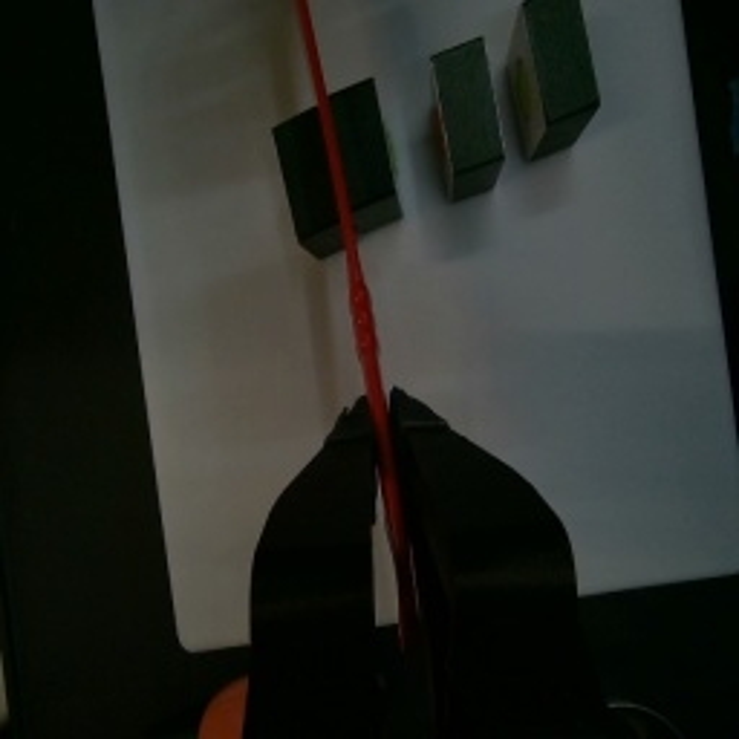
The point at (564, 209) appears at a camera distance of 203 mm.
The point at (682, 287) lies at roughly 197 mm from the camera.
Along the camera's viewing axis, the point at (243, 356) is 223 mm out.
